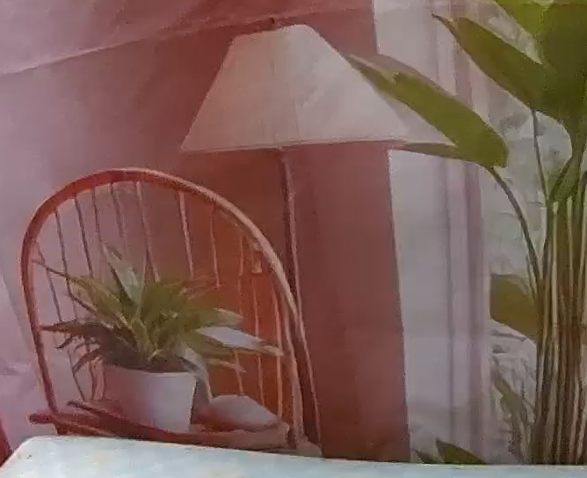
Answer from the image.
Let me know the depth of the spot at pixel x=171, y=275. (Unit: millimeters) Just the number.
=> 758
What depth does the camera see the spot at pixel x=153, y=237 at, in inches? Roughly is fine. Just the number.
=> 30
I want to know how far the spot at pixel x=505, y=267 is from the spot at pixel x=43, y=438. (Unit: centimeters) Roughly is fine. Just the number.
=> 61
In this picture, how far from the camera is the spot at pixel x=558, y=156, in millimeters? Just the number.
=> 569
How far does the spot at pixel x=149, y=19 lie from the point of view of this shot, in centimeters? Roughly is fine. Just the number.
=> 68
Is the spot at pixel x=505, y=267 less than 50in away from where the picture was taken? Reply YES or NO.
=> YES.
